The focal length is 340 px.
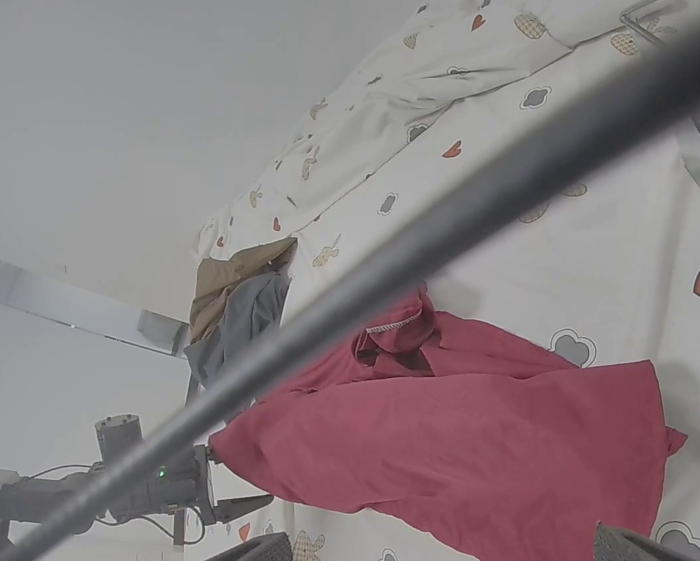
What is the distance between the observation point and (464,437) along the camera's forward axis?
185mm

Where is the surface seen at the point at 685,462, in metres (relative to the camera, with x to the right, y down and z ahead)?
(0.206, 0.104, 0.123)

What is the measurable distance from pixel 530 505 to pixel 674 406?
122 mm

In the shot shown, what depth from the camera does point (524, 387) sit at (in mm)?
173

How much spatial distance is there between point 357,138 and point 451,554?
71.3 centimetres

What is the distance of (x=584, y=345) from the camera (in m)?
0.222

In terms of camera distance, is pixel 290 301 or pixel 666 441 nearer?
pixel 666 441

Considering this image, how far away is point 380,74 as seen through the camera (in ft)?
2.727

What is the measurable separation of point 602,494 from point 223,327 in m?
0.780

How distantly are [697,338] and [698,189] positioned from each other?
5.17 inches

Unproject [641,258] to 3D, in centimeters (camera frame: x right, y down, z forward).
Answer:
(22.3, -3.1, 21.0)

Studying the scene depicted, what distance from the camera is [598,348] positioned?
0.694 ft

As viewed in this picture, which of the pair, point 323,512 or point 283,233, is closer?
point 323,512

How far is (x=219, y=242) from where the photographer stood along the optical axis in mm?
1403

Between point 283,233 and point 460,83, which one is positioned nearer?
point 460,83

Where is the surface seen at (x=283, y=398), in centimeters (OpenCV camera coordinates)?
(-9.0, 14.6, 42.7)

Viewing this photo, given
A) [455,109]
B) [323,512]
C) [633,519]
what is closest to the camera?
[633,519]

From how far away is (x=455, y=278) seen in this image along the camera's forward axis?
38.0 centimetres

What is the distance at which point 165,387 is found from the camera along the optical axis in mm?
3563

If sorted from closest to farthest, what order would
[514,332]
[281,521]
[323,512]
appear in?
[514,332] < [323,512] < [281,521]

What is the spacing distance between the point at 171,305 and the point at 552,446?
2.591 metres

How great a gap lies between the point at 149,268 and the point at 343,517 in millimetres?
2051

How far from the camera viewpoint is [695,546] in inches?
3.61
